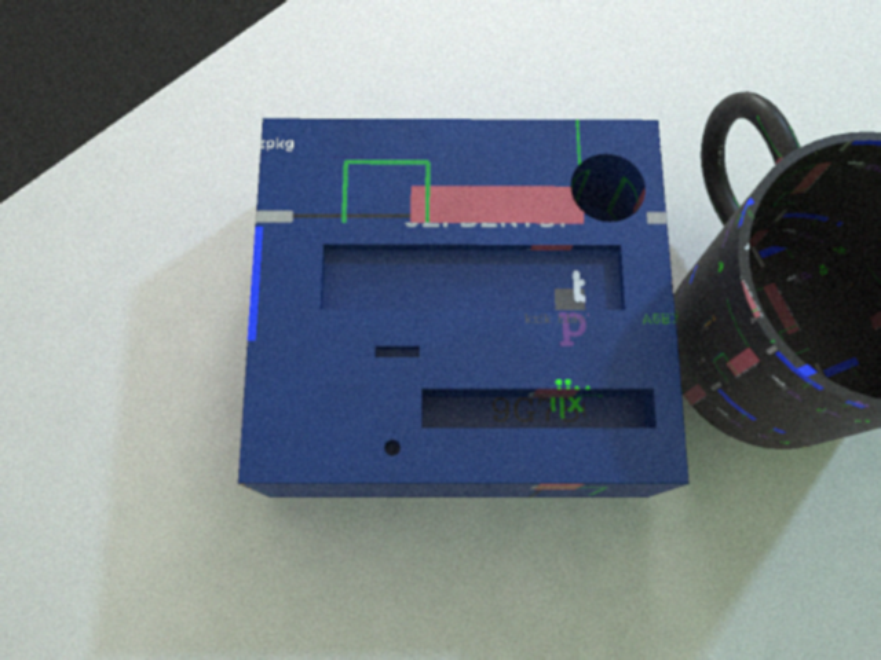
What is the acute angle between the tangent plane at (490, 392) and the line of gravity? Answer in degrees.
4 degrees
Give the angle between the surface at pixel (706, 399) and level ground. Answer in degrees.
88 degrees
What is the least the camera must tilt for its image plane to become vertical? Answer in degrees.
74 degrees
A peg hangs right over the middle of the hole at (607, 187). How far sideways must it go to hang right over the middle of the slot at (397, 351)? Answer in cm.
10 cm
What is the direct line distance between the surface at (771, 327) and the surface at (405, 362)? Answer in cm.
12 cm
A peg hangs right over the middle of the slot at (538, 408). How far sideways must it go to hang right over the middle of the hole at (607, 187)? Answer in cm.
9 cm
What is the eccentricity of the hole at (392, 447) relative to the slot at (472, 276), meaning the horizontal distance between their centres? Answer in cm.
7 cm
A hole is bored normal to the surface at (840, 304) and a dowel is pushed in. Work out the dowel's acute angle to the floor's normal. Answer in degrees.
0 degrees
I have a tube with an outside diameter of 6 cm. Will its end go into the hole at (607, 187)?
Nope
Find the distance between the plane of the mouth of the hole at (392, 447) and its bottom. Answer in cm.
1 cm
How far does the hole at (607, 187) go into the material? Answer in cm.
5 cm
